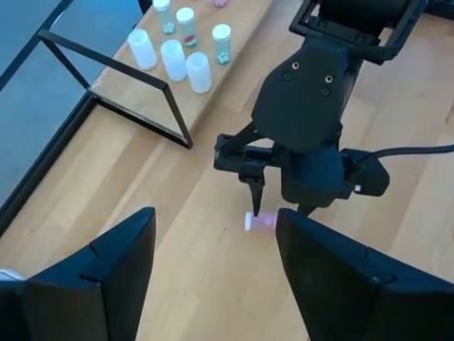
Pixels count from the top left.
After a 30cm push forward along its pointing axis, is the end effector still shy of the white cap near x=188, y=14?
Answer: Yes.
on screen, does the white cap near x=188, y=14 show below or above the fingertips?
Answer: Above.
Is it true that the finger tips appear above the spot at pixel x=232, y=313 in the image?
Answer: Yes.
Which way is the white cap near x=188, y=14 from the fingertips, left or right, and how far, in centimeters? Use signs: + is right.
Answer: -1.1
